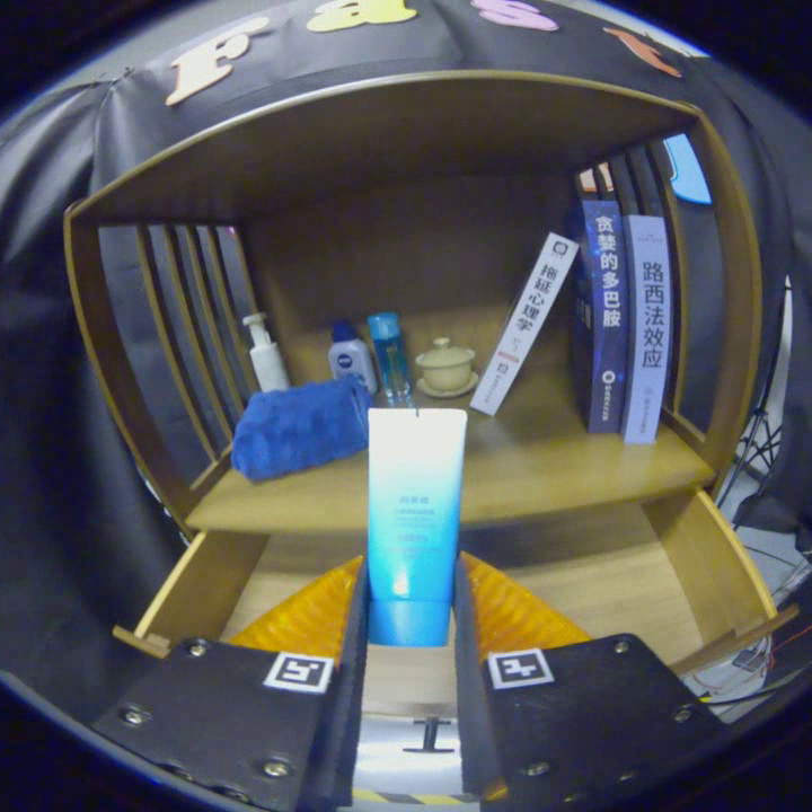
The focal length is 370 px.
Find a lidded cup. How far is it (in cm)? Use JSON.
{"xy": [447, 365], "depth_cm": 48.0}
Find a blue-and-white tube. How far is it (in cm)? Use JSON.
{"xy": [415, 520], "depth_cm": 12.9}
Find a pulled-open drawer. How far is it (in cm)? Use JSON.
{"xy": [705, 564], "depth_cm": 23.9}
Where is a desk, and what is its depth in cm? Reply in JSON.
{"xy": [564, 468], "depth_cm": 32.9}
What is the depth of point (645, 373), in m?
0.294
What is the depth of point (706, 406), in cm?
67.0
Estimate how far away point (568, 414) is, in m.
0.423
